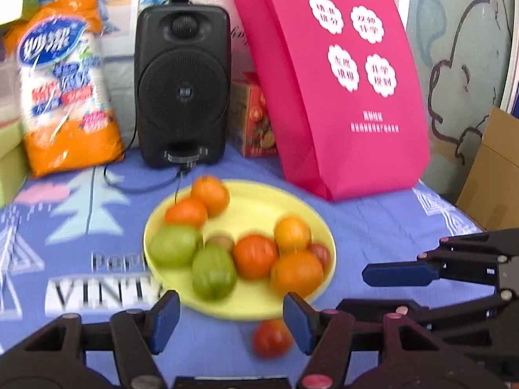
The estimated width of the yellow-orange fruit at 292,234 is 3 cm.
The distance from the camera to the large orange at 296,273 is 22 cm.
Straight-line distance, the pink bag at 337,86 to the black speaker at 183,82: 20 cm.
